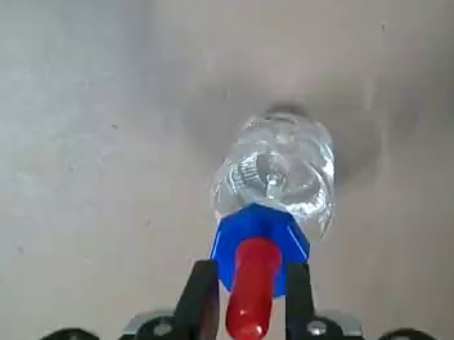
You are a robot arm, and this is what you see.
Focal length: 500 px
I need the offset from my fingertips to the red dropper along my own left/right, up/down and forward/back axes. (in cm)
Left 0.1 centimetres; down 0.1 centimetres; back 1.0 centimetres
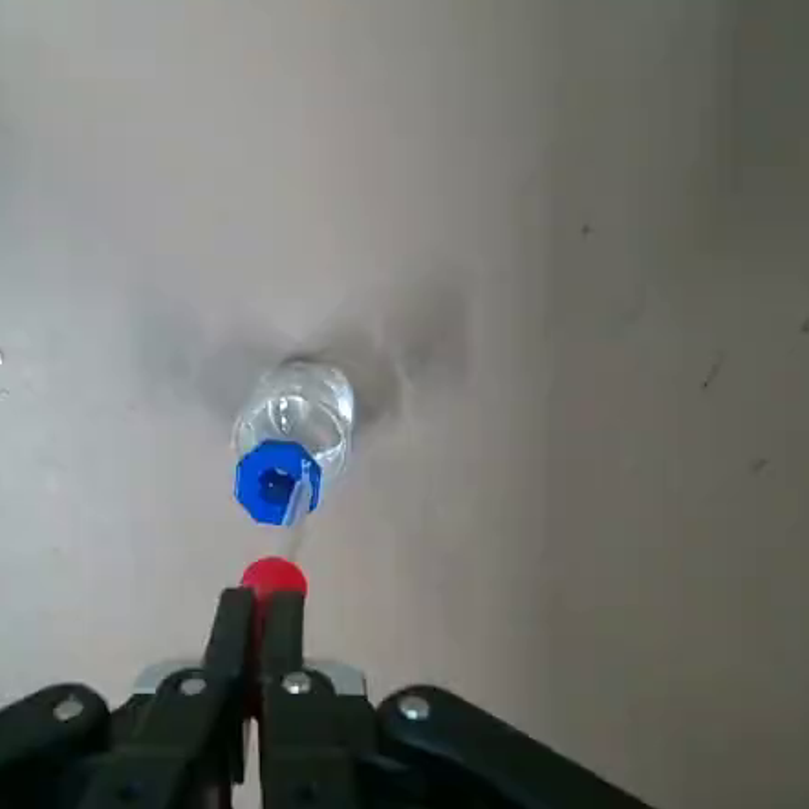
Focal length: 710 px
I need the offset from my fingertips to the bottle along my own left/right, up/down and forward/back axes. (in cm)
Right 0.3 centimetres; up 1.3 centimetres; forward 15.0 centimetres
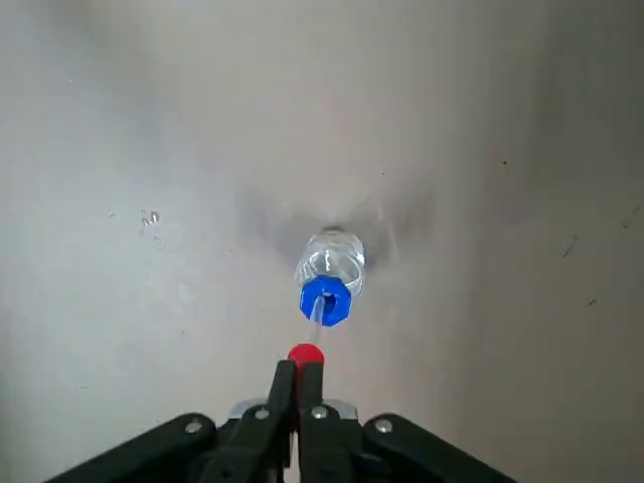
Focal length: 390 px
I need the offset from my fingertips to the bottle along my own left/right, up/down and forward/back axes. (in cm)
Right 1.2 centimetres; up 1.9 centimetres; forward 12.9 centimetres
